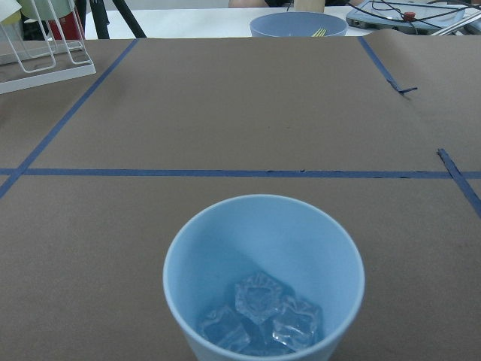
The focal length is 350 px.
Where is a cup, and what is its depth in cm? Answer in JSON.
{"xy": [279, 236], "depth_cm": 17.4}
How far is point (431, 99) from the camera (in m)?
0.424
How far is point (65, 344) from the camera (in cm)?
20.0
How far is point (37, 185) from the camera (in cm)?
31.5
